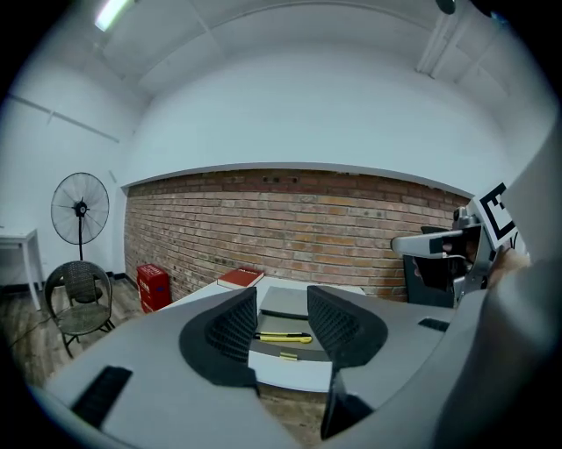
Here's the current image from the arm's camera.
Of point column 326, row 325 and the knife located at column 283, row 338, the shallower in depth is point column 326, row 325.
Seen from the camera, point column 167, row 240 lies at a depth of thirty-eight inches.
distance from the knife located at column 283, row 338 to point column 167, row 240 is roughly forty-nine inches
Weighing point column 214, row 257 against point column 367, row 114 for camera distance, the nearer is point column 367, row 114.
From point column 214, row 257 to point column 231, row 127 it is thirty-five inches.
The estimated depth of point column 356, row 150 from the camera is twenty-three inches.
